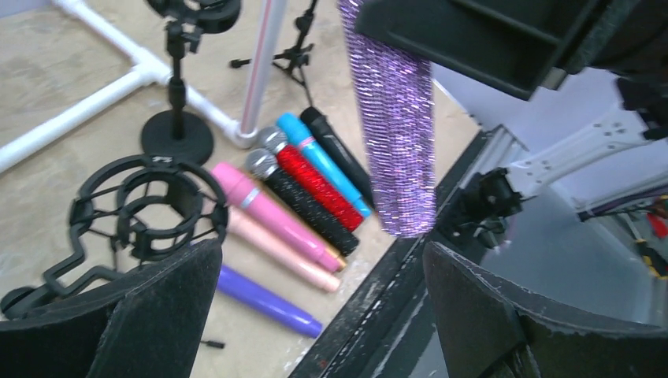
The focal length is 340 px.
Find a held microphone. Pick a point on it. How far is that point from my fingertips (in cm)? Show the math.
Where the fingertips would meet: at (321, 246), depth ≈ 14.8 cm
Held microphone: at (391, 126), depth ≈ 17.3 cm
Ahead = object depth - fingertip depth = 17.3 - 14.8 = 2.5 cm
Right of the fingertips ≈ 3.5 cm
Down from the fingertips ≈ -5.7 cm
Distance = sqrt(ahead^2 + right^2 + down^2) = sqrt(2.5^2 + 3.5^2 + (-5.7)^2) = 7.1 cm
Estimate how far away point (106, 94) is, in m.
0.516
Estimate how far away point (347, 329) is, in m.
0.540
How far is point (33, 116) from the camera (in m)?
0.489
